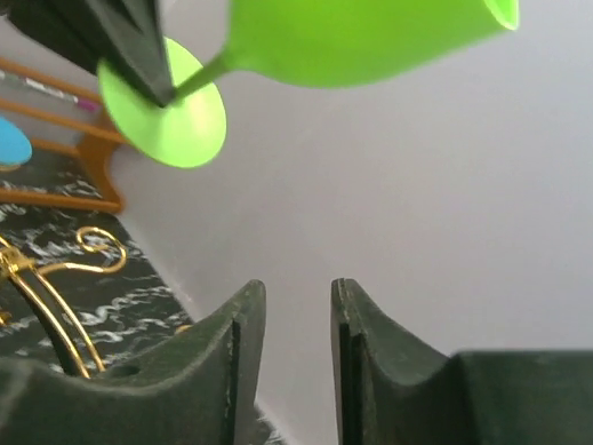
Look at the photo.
Which is closer: point (2, 113), point (211, 95)?
Point (211, 95)
is point (395, 211) further away than 59 inches from cam
Answer yes or no.
No
Is point (327, 413) at less than 19 inches from the camera? Answer yes or no.
No
How far from the camera would you say point (493, 114) is?
26.2 inches
What depth would a depth sensor at the camera report for point (123, 94)?
8.3 inches
How far from point (493, 114) is point (123, 94)?
23.6 inches
